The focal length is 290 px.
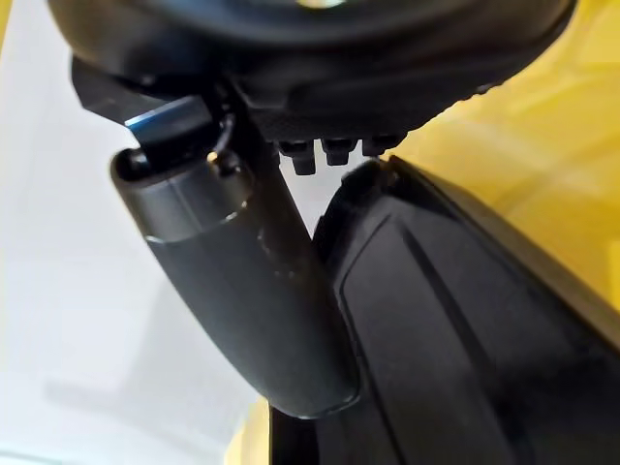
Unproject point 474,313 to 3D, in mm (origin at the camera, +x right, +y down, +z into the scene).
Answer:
(61, 27, 108)

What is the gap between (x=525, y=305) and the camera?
0.319 feet

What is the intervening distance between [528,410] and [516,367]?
0.040 ft

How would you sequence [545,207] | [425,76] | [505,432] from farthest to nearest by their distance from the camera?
[545,207]
[505,432]
[425,76]

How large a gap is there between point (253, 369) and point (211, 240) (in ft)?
0.132

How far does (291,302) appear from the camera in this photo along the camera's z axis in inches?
2.89

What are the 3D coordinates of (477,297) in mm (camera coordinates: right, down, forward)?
(63, 22, 109)

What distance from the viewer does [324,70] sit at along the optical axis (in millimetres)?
57

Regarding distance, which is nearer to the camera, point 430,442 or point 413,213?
point 430,442

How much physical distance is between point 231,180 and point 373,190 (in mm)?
116

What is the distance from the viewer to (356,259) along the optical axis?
6.41 inches

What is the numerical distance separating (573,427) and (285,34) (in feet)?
0.363

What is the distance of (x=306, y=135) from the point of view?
0.259ft

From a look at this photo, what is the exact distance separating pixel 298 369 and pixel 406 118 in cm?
7.1

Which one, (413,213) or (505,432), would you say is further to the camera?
(413,213)

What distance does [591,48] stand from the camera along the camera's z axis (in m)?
0.133

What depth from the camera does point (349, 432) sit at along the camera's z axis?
0.117 meters

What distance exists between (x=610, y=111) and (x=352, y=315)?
0.463 ft

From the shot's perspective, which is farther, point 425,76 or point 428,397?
point 428,397

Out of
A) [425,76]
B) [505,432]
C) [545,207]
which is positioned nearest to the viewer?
[425,76]

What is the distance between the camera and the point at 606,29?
0.129 metres

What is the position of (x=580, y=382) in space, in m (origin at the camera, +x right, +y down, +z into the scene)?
(0.071, 0.038, 0.076)

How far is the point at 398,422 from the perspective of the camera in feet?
0.370
